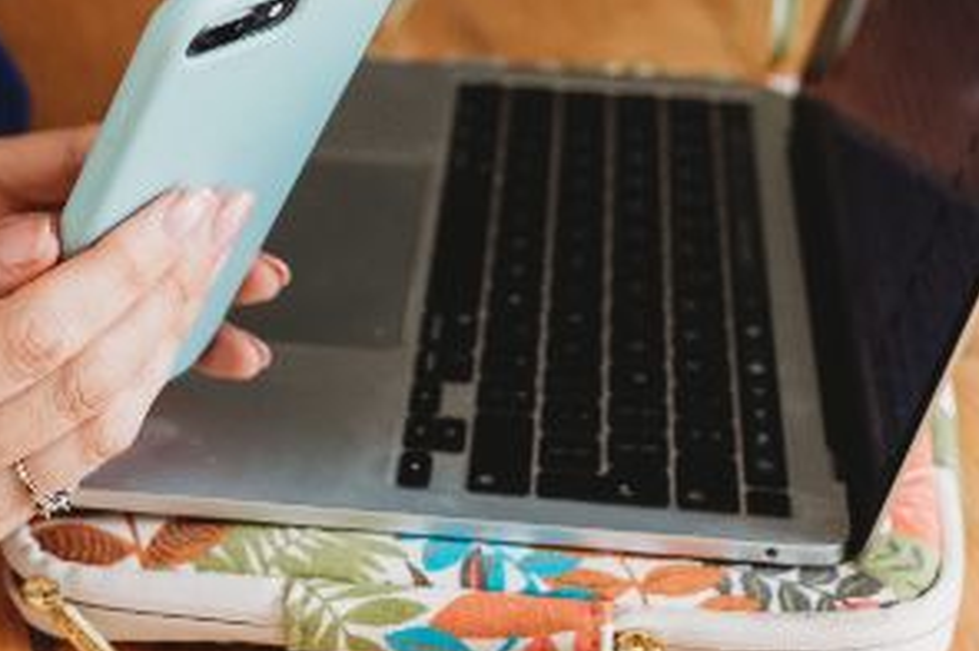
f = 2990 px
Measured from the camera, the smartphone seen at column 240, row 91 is 33.4 inches away.
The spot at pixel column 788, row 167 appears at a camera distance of 45.9 inches.
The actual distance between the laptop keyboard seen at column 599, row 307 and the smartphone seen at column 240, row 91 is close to 9.5 inches.
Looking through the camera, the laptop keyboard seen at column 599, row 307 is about 41.1 inches away.
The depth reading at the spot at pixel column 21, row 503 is 35.7 inches.
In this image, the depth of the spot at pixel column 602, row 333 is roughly 40.3 inches.
